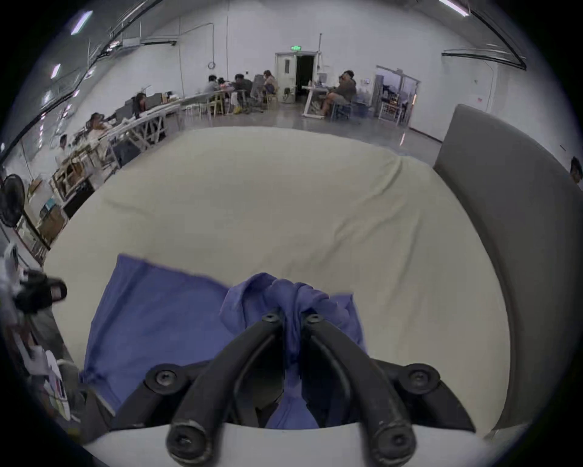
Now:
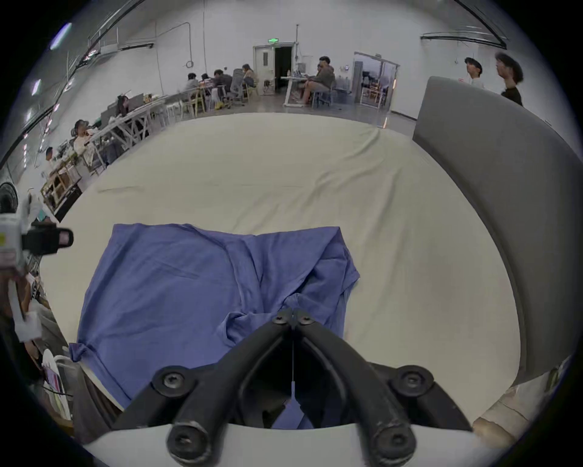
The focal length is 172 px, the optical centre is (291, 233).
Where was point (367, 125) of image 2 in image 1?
[389, 152]
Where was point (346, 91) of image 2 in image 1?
[366, 105]
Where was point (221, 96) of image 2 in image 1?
[241, 100]
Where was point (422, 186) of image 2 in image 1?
[443, 234]
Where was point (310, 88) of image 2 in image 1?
[330, 100]
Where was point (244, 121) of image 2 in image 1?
[262, 138]
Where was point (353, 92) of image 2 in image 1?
[373, 107]
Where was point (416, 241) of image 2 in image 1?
[428, 307]
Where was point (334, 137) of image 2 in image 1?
[356, 167]
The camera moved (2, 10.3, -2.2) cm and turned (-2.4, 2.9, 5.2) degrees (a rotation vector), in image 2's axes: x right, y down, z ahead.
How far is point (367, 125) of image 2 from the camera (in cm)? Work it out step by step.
In image 1: (389, 152)
Lens distortion: too large to triangulate
Depth by eye ≈ 91.1 cm
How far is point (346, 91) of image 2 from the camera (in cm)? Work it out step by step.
In image 1: (366, 105)
Lens distortion: too large to triangulate
Depth by eye ≈ 404.7 cm
